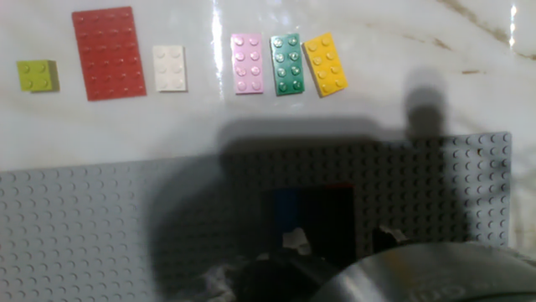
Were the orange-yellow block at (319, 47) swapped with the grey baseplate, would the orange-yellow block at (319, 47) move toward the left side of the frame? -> Yes.
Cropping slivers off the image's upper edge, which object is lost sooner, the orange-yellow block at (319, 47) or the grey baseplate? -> The orange-yellow block.
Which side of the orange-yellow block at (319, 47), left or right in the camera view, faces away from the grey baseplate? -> Right.
